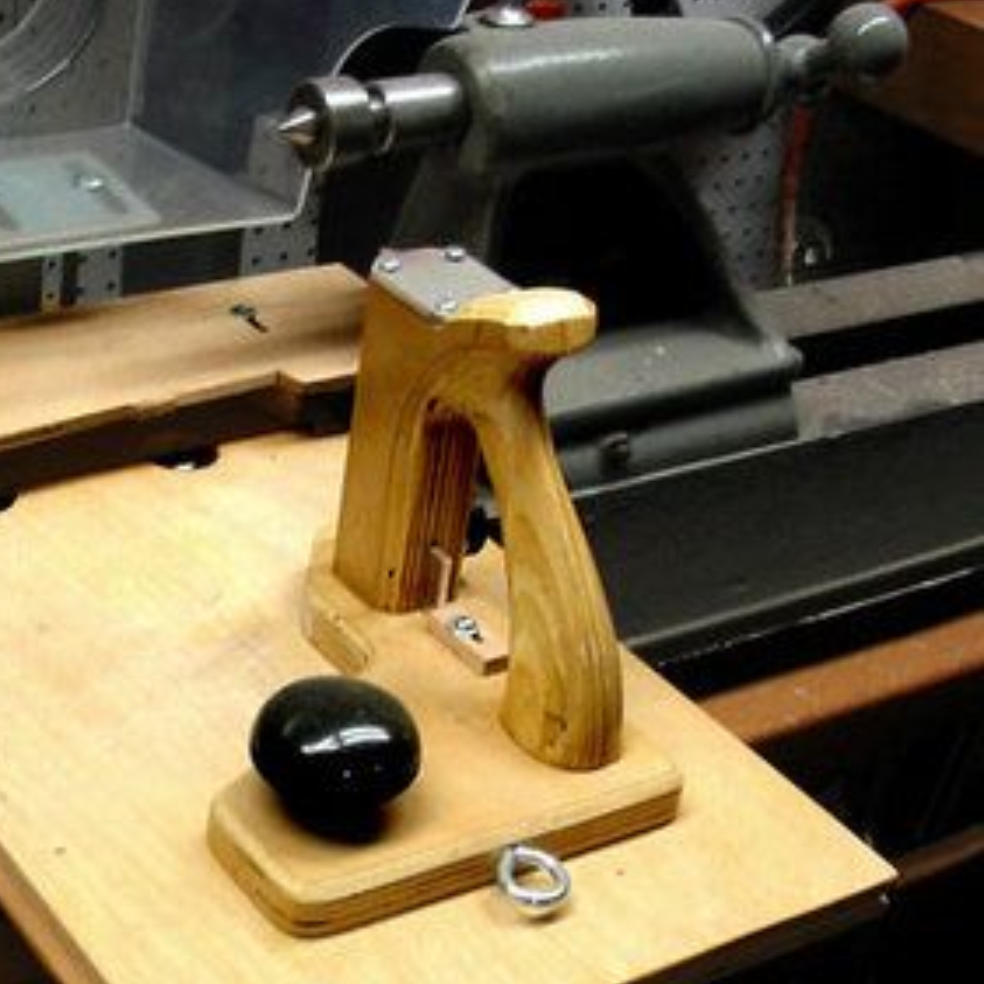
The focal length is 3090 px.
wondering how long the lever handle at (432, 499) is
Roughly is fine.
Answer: roughly 197 millimetres
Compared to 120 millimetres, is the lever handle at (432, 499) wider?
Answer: no
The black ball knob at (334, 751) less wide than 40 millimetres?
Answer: no
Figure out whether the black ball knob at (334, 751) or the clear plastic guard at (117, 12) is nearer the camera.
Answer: the black ball knob
